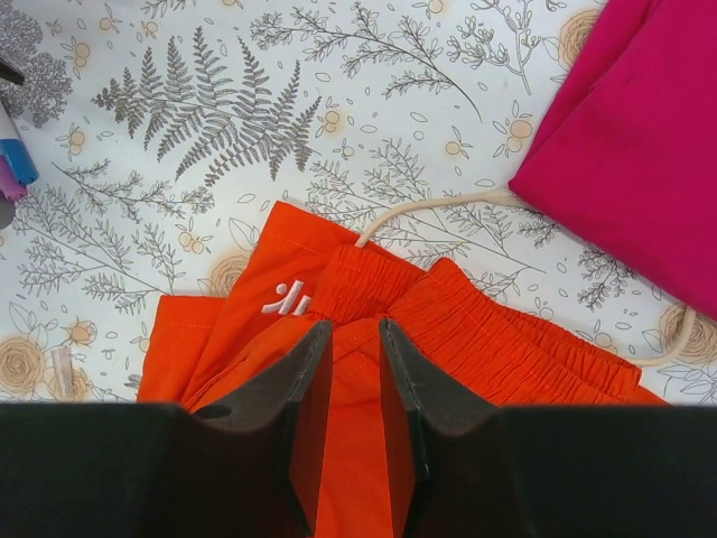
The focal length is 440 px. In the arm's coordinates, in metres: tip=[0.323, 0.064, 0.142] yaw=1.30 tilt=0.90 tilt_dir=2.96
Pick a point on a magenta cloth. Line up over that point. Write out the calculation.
Magenta cloth: at (618, 167)
Spot straight below the gripper: (377, 311)
Gap right in the picture ≈ 0.134 m
Gap up in the picture ≈ 0.080 m
Picture right, in the arm's axes = (cos(yaw), sin(yaw)) = (cos(1.30), sin(1.30)) = (0.267, 0.964)
Picture up, in the arm's axes = (-sin(yaw), cos(yaw)) = (-0.964, 0.267)
Move = gap right * picture right + gap up * picture up = 0.134 * (0.267, 0.964) + 0.080 * (-0.964, 0.267) = (-0.041, 0.151) m
Goal = tip + move = (0.323, 0.064) + (-0.041, 0.151) = (0.282, 0.215) m
Length of the move = sqrt((-0.041)^2 + 0.151^2) = 0.156 m
Already lined up (within 0.02 m)? 0.156 >= 0.02, so no
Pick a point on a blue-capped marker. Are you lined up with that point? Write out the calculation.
Blue-capped marker: at (16, 154)
Spot straight below the gripper: (377, 311)
Gap right in the picture ≈ -0.244 m
Gap up in the picture ≈ 0.102 m
Picture right, in the arm's axes = (cos(yaw), sin(yaw)) = (cos(1.30), sin(1.30)) = (0.267, 0.964)
Picture up, in the arm's axes = (-sin(yaw), cos(yaw)) = (-0.964, 0.267)
Move = gap right * picture right + gap up * picture up = -0.244 * (0.267, 0.964) + 0.102 * (-0.964, 0.267) = (-0.163, -0.208) m
Goal = tip + move = (0.323, 0.064) + (-0.163, -0.208) = (0.160, -0.144) m
Length of the move = sqrt((-0.163)^2 + (-0.208)^2) = 0.264 m
Lined up (within 0.02 m)? 0.264 >= 0.02, so no
